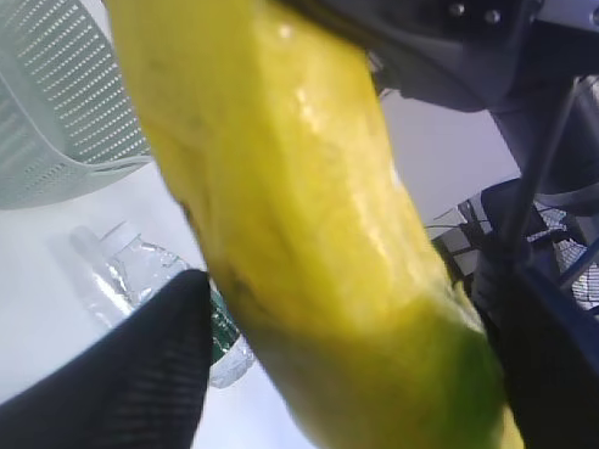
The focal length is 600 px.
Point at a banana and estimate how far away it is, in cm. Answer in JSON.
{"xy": [257, 106], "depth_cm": 8.8}
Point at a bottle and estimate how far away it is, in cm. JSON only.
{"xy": [133, 268], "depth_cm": 55.4}
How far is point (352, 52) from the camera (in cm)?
10.2
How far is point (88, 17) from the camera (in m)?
0.585
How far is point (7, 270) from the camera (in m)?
0.460
